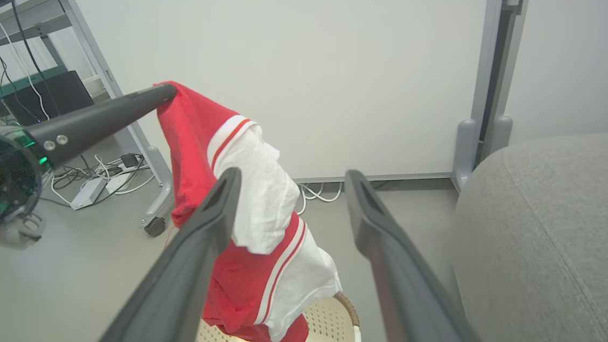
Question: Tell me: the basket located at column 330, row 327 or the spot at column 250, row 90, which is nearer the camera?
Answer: basket located at column 330, row 327

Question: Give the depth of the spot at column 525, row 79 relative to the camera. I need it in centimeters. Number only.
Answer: 58.5

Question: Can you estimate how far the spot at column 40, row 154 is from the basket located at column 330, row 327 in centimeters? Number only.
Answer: 49.1

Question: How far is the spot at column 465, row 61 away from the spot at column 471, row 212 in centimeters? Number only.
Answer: 37.2

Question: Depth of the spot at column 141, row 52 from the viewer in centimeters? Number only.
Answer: 68.1

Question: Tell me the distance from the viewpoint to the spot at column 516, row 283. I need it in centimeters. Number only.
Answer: 27.8

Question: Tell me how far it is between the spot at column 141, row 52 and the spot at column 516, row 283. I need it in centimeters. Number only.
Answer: 89.5

